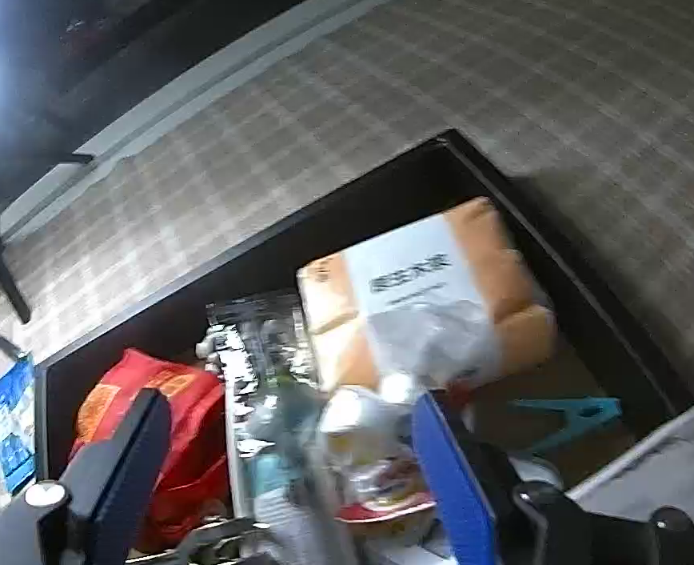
Prompt: how far away is pixel [581, 405] from the camera in this shot
Round it. Reply in plain English.
Response: Pixel [581, 405] sits about 22 cm away.

Prompt: Pixel [240, 42] from pixel [576, 283], distance? Round it. Reply in plain English.
Response: I'd say 49 cm.

Prompt: I need to know: is pixel [70, 284] over 30 cm from the camera? (Y/N)
Response: Y

Prompt: Distance from camera: which is greater, pixel [364, 310] or pixel [240, 42]? Reply in plain English.
Response: Probably pixel [240, 42].

Prompt: Pixel [576, 283] further away than pixel [110, 286]? (Y/N)
Response: N

Prompt: Where along the depth axis is pixel [602, 284], counting from the camera? Round it. Reply in plain English.
Response: 21 cm.

Prompt: How far is pixel [581, 405] located from pixel [364, 310]? Round it. Reply in plain English.
Response: Around 12 cm, point to point.

